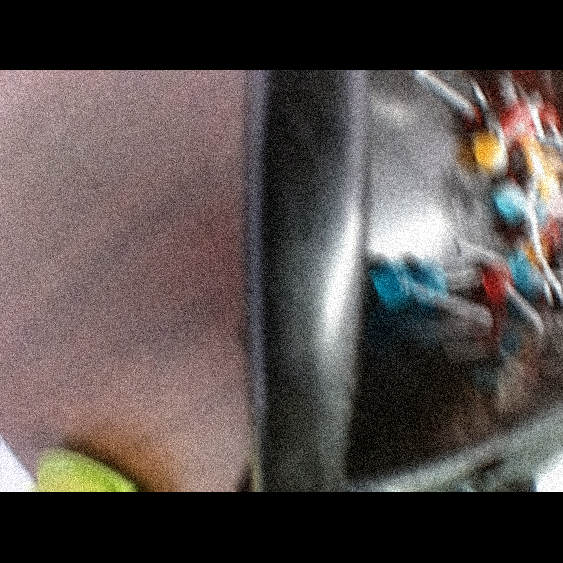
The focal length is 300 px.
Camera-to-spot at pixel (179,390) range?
16.6 centimetres from the camera.

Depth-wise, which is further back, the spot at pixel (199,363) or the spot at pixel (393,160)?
The spot at pixel (199,363) is deeper.

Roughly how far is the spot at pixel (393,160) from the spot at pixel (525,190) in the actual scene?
Around 7.0 centimetres, point to point.

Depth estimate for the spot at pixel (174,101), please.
The spot at pixel (174,101) sits about 14.3 centimetres away.

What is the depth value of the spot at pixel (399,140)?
It's roughly 13.0 centimetres from the lens.

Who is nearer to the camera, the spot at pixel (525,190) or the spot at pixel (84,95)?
The nearer one is the spot at pixel (525,190).

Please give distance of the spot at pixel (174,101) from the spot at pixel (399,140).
Roughly 13.0 centimetres in a straight line.

